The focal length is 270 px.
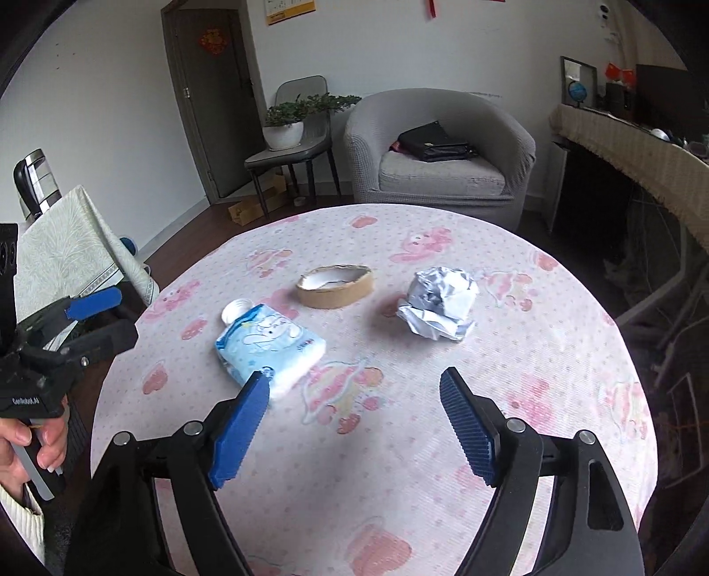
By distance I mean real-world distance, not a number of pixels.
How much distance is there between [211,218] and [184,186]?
0.436 meters

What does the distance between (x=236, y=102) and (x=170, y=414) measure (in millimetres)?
2851

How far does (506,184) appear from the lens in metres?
0.832

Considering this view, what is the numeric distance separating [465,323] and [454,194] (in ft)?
2.826

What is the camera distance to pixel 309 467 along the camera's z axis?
0.130 meters

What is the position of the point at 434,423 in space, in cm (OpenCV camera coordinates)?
(4.6, 7.2, 14.1)

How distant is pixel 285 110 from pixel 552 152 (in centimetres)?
134.7

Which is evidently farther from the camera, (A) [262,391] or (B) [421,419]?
(B) [421,419]

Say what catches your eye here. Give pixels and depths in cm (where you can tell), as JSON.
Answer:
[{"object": "cardboard tape ring", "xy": [336, 286]}, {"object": "crumpled paper ball", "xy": [439, 304], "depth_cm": 17.1}, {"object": "round table", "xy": [554, 355], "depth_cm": 15.4}, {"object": "grey armchair", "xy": [443, 146], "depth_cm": 96.2}, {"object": "soft blue tissue pack", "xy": [269, 344], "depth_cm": 17.7}]

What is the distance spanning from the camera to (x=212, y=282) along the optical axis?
0.275m

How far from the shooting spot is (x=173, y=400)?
16.9 cm

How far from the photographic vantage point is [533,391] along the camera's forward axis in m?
0.140

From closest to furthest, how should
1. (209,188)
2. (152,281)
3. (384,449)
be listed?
(384,449), (152,281), (209,188)

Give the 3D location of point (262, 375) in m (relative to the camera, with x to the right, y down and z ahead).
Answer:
(-0.039, 0.033, 0.108)

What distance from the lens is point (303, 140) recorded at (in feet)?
4.336

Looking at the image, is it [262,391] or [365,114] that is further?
[365,114]

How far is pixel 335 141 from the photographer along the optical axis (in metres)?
1.425

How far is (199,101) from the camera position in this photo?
159.6 centimetres
